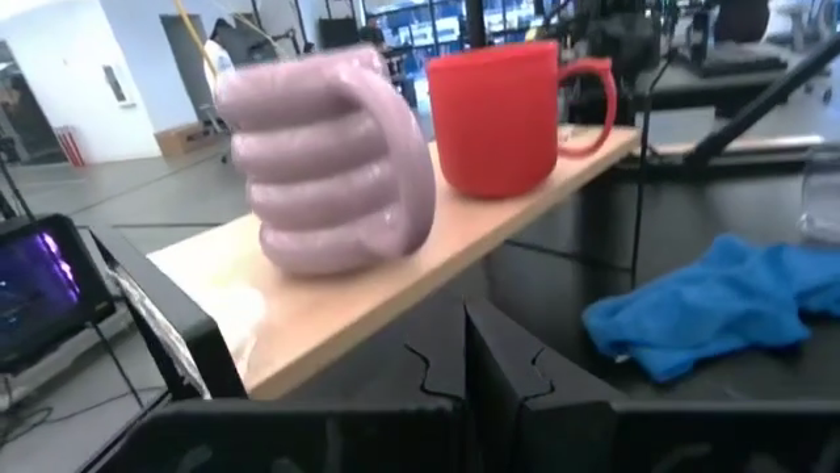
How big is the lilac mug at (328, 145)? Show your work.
True size ≈ 9.8 cm
Edge pixels: (301, 59), (365, 265)
Size in the image = sqrt((365 - 301)^2 + (265 - 59)^2) = 216 px
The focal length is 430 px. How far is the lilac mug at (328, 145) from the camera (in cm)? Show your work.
Depth = focal length * true size / size in the image = 430 * 9.8 / 216 = 19.5 cm
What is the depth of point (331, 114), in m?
0.187
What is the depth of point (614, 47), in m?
0.462
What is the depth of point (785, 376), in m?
0.297
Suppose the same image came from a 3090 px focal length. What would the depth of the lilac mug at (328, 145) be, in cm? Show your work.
Depth = focal length * true size / size in the image = 3090 * 9.8 / 216 = 140.2 cm
